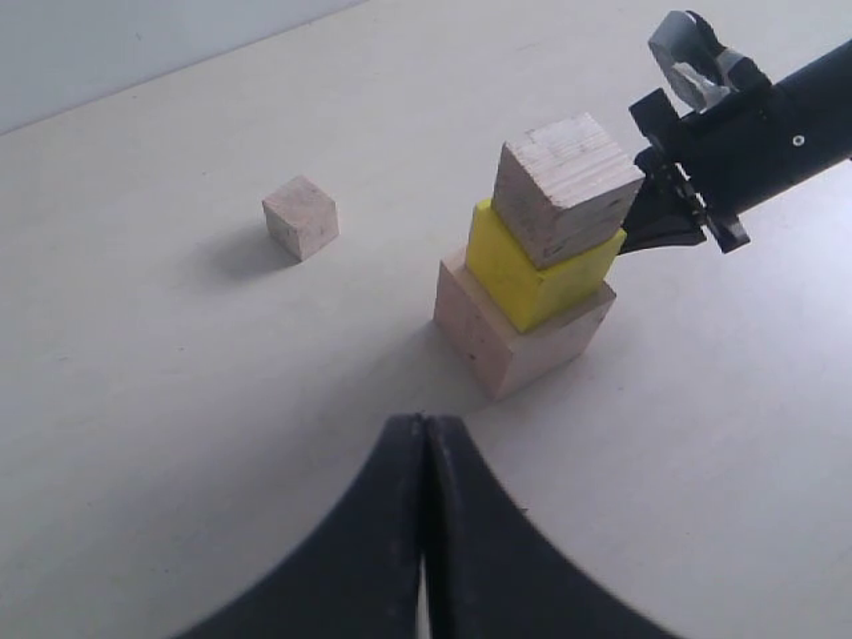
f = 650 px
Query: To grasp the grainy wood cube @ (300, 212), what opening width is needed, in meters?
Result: About 0.054 m
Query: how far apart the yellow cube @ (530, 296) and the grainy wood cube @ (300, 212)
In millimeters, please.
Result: About 198 mm
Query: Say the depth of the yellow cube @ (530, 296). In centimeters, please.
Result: About 35.9 cm
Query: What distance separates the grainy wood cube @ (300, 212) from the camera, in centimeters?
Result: About 47.6 cm
